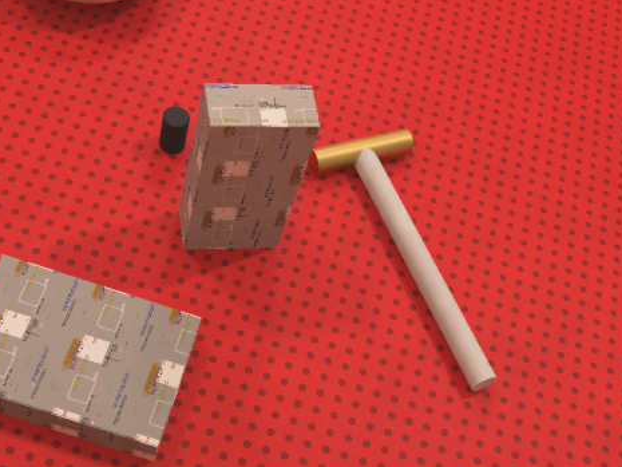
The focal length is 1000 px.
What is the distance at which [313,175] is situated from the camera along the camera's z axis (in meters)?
1.012

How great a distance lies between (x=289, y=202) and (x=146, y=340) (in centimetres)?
17.7

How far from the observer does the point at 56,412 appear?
2.570 feet

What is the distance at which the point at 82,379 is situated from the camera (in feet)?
2.636

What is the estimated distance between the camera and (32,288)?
838 millimetres

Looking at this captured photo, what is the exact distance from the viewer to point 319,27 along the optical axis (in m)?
1.130

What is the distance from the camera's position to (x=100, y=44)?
3.429 feet

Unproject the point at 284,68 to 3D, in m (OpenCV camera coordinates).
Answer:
(-0.029, -0.179, 1.084)

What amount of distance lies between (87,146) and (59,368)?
0.843ft

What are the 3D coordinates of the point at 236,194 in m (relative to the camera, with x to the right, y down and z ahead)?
(-0.065, -0.034, 0.867)

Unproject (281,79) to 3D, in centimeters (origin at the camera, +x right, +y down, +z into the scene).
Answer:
(-3.2, -16.6, 107.4)

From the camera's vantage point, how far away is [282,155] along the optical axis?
2.721ft

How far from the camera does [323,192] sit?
1004 mm

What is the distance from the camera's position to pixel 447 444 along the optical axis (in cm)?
88.1
